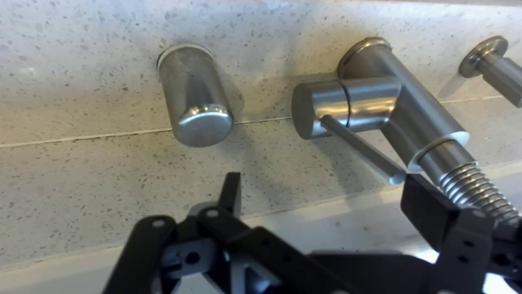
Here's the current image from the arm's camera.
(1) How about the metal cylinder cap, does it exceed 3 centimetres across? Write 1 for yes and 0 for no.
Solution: 1
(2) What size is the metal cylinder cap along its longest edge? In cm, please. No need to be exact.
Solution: About 8 centimetres
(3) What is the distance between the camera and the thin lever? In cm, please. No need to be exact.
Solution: About 19 centimetres
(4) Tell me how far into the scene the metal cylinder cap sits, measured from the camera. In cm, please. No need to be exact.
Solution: About 20 centimetres
